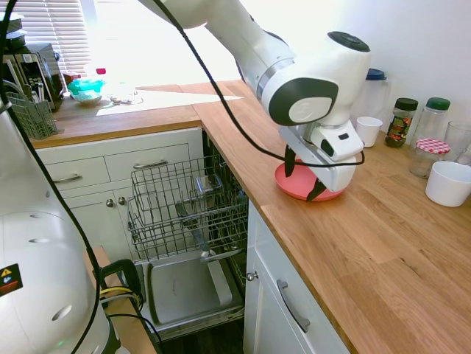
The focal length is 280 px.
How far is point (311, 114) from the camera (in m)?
0.44
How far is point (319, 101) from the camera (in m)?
0.43
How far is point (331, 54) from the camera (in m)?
0.42
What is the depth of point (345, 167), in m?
0.52
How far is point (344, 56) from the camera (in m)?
0.41
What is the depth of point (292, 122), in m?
0.44
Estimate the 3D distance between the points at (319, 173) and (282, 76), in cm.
23.0
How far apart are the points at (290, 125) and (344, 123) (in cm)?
11.7
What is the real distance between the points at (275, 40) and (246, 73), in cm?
7.2
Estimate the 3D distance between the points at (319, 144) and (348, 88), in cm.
11.0
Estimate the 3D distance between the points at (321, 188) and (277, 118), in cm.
23.6
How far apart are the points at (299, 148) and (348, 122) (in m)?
0.12
